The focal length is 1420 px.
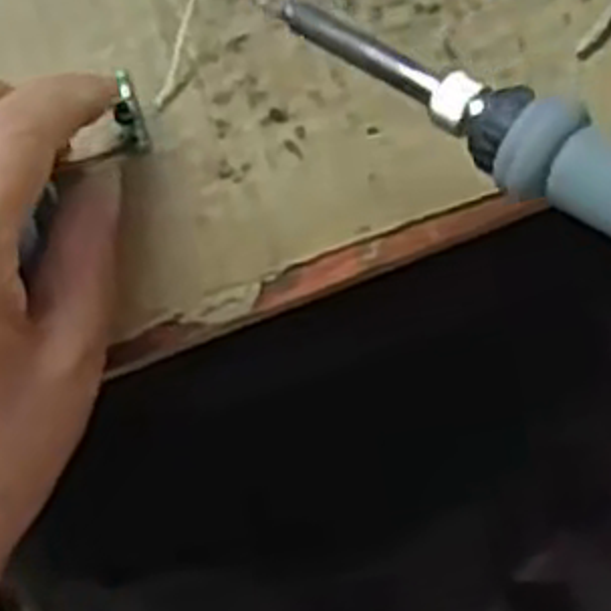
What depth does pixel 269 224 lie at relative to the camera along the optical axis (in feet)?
1.193

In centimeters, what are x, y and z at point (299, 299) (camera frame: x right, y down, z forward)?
(-0.2, -0.2, 36.6)

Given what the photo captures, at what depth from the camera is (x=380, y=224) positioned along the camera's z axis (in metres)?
0.363

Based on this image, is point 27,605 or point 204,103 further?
point 27,605

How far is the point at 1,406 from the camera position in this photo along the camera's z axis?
311 millimetres

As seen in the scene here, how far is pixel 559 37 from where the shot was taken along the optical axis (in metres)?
0.362

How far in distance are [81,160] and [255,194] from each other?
1.81 inches

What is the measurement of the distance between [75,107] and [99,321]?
2.03 inches

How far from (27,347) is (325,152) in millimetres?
98

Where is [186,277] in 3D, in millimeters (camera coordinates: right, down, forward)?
(-31, -7, 365)

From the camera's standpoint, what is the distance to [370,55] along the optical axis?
315 mm

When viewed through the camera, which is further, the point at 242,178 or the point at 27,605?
the point at 27,605

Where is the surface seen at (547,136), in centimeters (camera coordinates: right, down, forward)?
(4.9, -3.5, 29.0)

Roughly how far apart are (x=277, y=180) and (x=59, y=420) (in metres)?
0.087

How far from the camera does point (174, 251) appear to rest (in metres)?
0.367

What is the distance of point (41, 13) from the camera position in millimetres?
375

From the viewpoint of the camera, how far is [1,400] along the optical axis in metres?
0.311

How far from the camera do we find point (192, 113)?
369 mm

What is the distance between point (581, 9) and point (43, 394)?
0.547 ft

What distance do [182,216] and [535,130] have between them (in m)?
0.111
